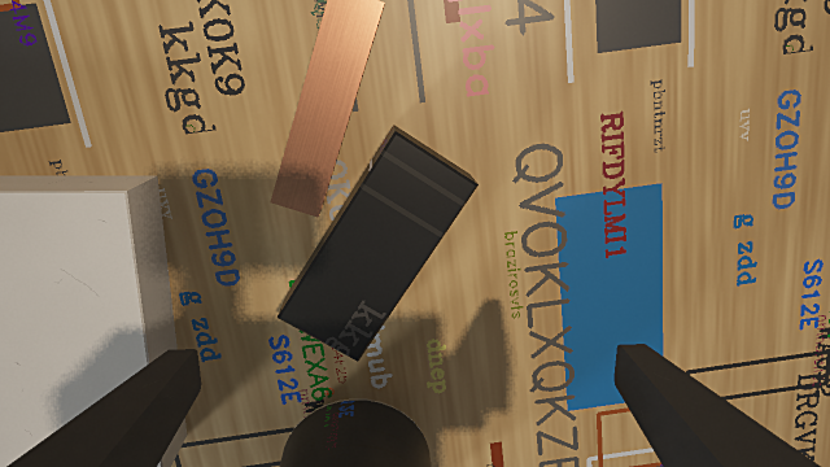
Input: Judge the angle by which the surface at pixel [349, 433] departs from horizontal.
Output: roughly 90 degrees
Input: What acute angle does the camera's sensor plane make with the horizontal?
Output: roughly 16 degrees
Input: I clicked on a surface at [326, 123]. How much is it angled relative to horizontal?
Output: roughly 0 degrees
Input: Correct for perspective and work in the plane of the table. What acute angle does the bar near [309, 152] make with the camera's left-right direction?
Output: roughly 71 degrees
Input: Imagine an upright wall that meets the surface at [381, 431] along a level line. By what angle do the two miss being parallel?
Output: roughly 0 degrees
